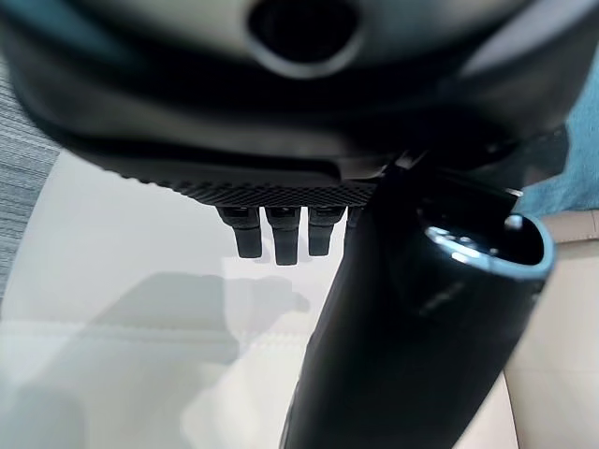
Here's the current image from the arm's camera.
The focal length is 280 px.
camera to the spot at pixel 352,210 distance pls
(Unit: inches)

4.0

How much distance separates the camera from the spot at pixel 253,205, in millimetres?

97

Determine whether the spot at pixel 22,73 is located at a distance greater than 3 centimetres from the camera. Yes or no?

yes

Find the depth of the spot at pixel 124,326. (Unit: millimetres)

179

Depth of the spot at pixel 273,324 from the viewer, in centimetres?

21.9

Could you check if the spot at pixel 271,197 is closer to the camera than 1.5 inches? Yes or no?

no

